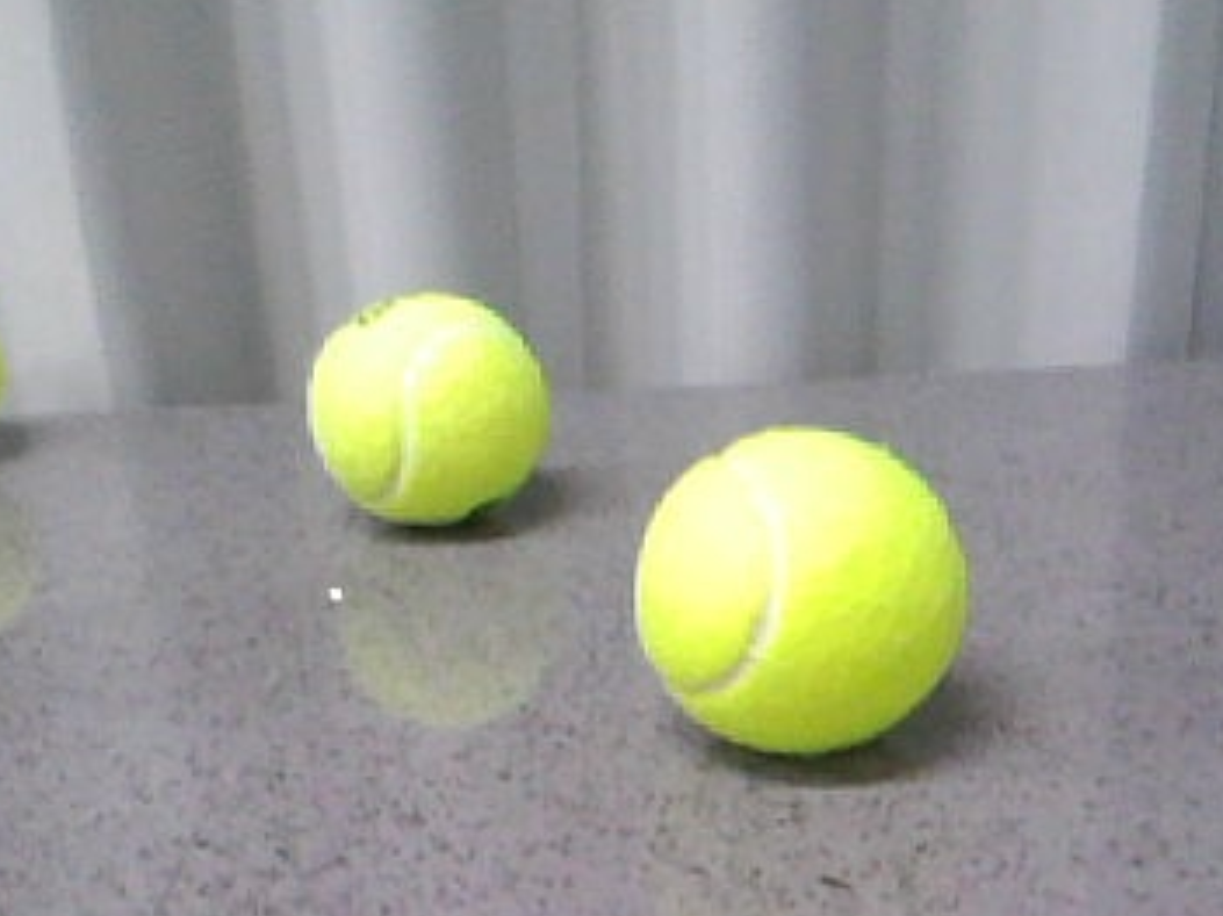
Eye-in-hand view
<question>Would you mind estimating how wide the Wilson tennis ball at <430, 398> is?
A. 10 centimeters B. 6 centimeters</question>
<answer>B</answer>
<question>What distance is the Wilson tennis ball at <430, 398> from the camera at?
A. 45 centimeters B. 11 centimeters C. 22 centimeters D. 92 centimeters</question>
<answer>A</answer>
